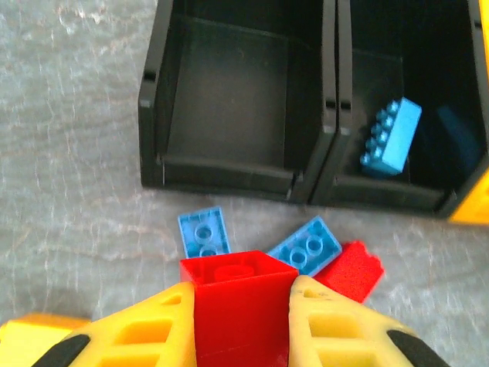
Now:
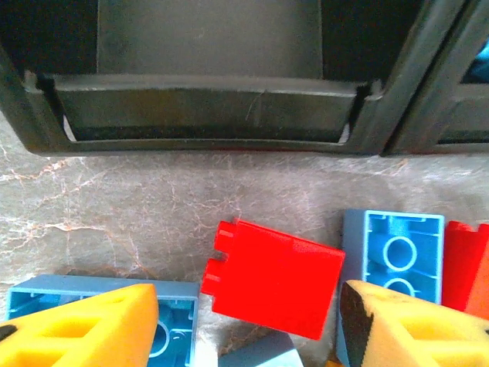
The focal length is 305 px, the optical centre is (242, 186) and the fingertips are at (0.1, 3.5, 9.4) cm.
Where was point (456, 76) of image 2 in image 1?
[333, 172]
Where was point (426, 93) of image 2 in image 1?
[321, 179]
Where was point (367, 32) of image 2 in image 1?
[298, 148]
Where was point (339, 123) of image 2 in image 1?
[285, 189]
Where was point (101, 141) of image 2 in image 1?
[176, 185]
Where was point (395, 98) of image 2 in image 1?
[309, 180]
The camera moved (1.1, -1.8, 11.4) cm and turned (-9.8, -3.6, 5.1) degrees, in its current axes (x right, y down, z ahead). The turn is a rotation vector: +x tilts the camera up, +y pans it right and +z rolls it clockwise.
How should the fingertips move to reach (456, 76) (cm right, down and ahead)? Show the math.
In image 1: (333, 172)
Lens distortion: small
With the camera's turn undone = (333, 172) rotated by (9.8, 3.6, -5.1) degrees = (353, 109)
Shift in x = 353 - 456 = -103 px
Pixels from centre = 353 - 242 = 111 px
Depth = (focal length · move right - pixels from centre · move ahead) / shift = (305 · 1.1 - 111 · 11.4) / (-103) = (335.5 - 1265.4) / (-103) = -929.9 / (-103) = 9.0 cm
Right of the camera = (x - centre x) · depth / focal length = (456 - 242) · 9.0 / 305 = 6.3 cm
Down from the camera = (y - centre y) · depth / focal length = (76 - 186) · 9.0 / 305 = -3.2 cm
Offset = (right, down, depth) - fingertips = (6.3, -3.2, 9.0) - (0.1, 3.5, 9.4) = (6.2, -6.7, -0.4) cm
Is that point where the fingertips would close? no
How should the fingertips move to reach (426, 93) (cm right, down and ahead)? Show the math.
In image 1: (321, 179)
Lens distortion: small
With the camera's turn undone = (321, 179) rotated by (9.8, 3.6, -5.1) degrees = (340, 117)
Shift in x = 340 - 426 = -86 px
Pixels from centre = 340 - 242 = 98 px
Depth = (focal length · move right - pixels from centre · move ahead) / shift = (305 · 1.1 - 98 · 11.4) / (-86) = (335.5 - 1117.2) / (-86) = -781.7 / (-86) = 9.1 cm
Right of the camera = (x - centre x) · depth / focal length = (426 - 242) · 9.1 / 305 = 5.5 cm
Down from the camera = (y - centre y) · depth / focal length = (93 - 186) · 9.1 / 305 = -2.8 cm
Offset = (right, down, depth) - fingertips = (5.5, -2.8, 9.1) - (0.1, 3.5, 9.4) = (5.4, -6.3, -0.3) cm
Is that point where the fingertips would close? no
